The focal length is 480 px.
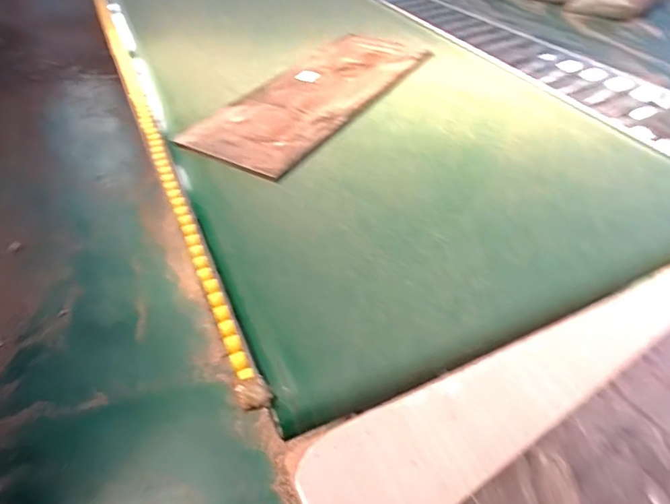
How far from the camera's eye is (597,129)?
1.30 m

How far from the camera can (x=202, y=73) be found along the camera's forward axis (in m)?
1.70

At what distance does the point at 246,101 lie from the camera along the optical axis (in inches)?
58.76

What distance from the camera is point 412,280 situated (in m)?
0.95

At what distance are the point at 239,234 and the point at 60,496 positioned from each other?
1108 mm

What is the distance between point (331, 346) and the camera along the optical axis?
837mm

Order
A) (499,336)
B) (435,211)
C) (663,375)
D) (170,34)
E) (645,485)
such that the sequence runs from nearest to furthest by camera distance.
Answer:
(645,485) < (663,375) < (499,336) < (435,211) < (170,34)

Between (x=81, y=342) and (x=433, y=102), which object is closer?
(x=433, y=102)

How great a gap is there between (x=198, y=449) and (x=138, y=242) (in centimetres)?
91.7

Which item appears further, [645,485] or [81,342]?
[81,342]

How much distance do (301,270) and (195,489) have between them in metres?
0.97

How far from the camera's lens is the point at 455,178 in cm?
118.2

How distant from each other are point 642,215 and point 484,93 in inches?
26.39

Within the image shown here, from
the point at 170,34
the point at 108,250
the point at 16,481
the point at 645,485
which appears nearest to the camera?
the point at 645,485

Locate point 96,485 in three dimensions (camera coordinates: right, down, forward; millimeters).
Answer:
(-754, 737, 1514)

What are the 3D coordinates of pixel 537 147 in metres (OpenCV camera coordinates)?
(0.538, -0.277, 1.274)

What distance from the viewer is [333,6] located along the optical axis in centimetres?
202.2

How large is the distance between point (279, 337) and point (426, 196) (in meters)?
0.51

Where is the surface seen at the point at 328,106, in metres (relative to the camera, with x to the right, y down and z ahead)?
(-0.019, -0.443, 1.454)

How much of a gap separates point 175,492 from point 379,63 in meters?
1.56

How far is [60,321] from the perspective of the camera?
189.9 cm

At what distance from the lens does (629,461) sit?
0.66 metres

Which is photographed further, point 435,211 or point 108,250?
point 108,250
